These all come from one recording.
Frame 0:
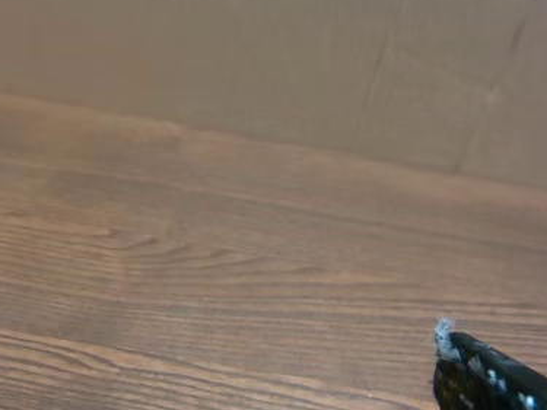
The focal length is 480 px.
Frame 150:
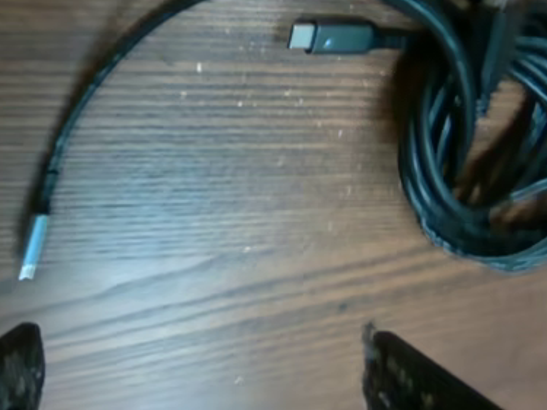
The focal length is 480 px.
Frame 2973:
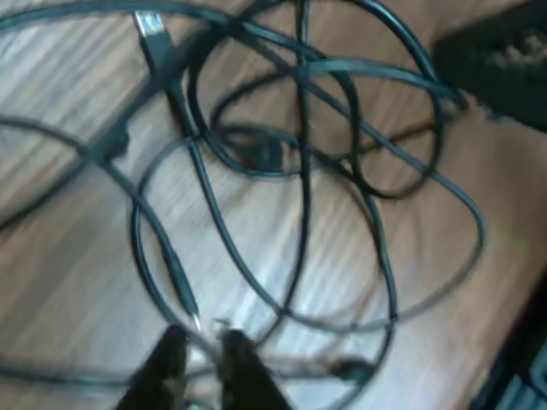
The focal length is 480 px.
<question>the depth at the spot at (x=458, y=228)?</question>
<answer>33.6cm</answer>
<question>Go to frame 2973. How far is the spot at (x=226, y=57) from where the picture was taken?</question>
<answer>24.4cm</answer>
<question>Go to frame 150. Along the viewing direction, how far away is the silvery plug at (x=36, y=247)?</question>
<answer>16.5cm</answer>
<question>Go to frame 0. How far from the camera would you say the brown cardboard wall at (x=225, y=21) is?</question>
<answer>54.8cm</answer>
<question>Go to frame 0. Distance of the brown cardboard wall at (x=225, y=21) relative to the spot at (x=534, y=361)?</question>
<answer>44.6cm</answer>
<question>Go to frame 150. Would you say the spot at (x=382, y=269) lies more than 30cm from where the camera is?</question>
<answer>no</answer>
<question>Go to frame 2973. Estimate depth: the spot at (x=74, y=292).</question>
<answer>22.2cm</answer>
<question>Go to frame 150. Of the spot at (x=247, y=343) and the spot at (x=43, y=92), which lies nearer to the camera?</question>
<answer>the spot at (x=43, y=92)</answer>
